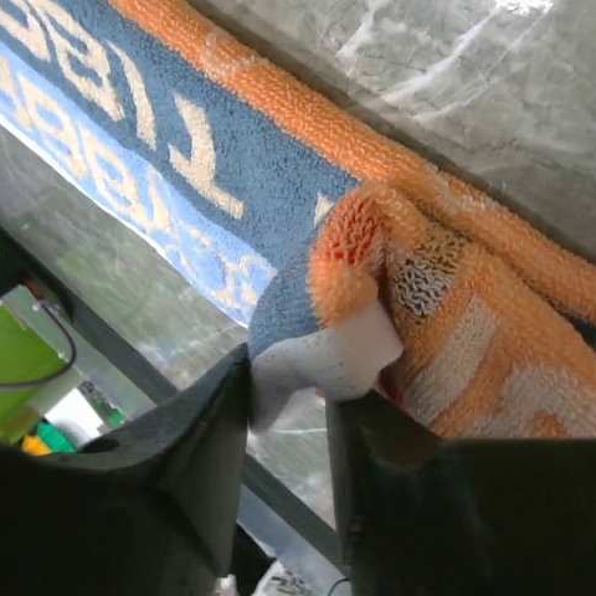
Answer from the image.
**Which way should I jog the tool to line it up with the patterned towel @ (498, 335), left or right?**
right

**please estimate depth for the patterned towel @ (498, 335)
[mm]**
95

